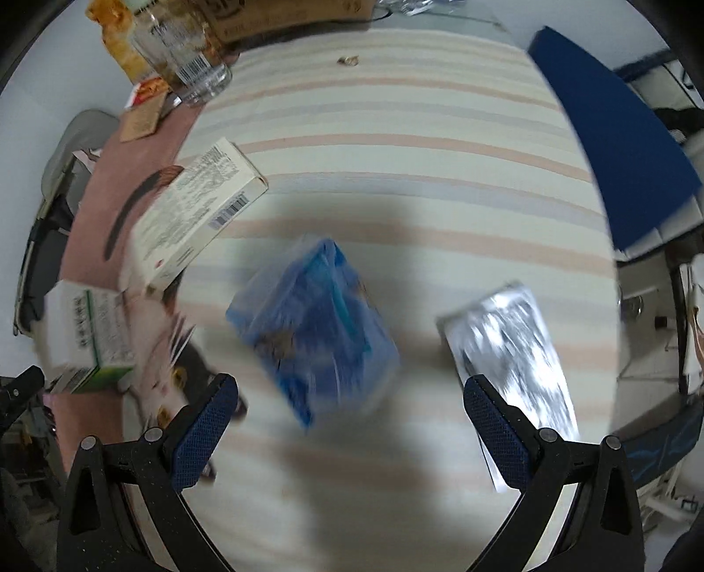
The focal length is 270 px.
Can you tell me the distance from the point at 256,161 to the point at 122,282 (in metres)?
0.177

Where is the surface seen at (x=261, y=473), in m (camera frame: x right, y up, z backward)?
(-0.059, -0.117, -0.148)

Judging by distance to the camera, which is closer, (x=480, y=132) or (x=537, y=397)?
(x=537, y=397)

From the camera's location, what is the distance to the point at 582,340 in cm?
13.0

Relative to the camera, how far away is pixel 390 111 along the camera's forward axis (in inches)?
7.20

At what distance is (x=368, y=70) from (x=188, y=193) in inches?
8.07

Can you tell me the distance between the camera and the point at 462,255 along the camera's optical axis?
153 mm

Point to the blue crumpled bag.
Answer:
[312, 325]

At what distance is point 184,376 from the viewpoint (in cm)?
16.9

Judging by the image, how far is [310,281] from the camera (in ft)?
0.433

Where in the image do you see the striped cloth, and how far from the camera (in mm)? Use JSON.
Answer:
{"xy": [418, 131], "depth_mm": 175}

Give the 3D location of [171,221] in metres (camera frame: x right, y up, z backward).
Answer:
(-0.143, 0.062, -0.178)

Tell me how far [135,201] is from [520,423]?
0.364 m

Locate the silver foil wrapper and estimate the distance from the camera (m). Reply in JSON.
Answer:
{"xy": [510, 347], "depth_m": 0.135}

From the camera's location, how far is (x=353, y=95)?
19.3cm

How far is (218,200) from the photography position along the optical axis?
0.566ft

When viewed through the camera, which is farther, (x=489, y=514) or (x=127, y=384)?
(x=127, y=384)

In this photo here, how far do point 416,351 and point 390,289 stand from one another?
0.039m

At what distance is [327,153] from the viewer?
18.2 cm

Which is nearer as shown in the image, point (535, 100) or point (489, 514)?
point (489, 514)
